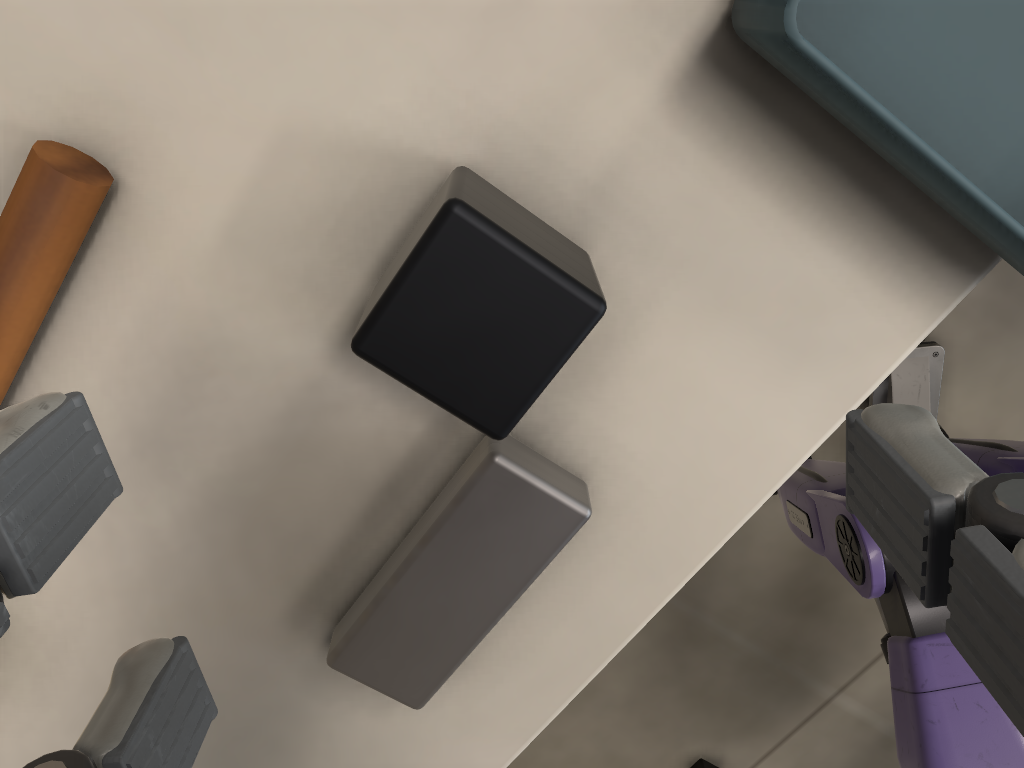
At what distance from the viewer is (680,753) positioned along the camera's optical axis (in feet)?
5.007

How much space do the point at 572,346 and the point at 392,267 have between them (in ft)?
0.228

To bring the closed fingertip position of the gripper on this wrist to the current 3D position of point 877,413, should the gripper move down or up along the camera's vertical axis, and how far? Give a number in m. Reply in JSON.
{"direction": "up", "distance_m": 0.019}

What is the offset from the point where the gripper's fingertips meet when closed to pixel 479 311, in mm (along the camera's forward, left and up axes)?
(99, 7, 46)

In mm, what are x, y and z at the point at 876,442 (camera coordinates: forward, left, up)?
(134, -59, -10)

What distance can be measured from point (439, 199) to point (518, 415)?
74mm

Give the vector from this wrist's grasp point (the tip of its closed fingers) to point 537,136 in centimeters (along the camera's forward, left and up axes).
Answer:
(13.6, -1.2, 11.0)

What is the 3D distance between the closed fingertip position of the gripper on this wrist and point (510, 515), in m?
0.174

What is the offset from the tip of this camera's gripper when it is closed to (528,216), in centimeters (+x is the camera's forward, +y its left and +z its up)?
(13.3, -0.9, 8.2)

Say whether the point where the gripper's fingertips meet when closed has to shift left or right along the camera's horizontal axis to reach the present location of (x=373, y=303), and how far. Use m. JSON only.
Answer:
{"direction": "left", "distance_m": 0.041}

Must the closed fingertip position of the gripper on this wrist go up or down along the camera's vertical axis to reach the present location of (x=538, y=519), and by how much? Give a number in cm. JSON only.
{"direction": "down", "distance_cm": 3.0}

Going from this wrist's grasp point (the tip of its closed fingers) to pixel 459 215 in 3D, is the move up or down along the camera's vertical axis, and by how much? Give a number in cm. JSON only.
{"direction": "up", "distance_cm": 7.3}

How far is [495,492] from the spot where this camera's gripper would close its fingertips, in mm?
168

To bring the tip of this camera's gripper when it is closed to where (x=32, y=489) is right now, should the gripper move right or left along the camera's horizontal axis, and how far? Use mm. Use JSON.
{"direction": "left", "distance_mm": 68}

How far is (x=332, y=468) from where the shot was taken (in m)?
0.343

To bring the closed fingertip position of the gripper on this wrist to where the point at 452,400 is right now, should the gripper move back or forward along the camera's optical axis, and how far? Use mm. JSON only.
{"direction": "forward", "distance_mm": 111}

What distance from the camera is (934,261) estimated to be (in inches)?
12.17

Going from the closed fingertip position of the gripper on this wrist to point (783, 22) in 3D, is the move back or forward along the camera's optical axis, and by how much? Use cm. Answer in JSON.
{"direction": "forward", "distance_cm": 6.8}

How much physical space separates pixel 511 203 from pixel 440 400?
0.075 meters

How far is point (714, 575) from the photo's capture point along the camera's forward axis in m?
1.357
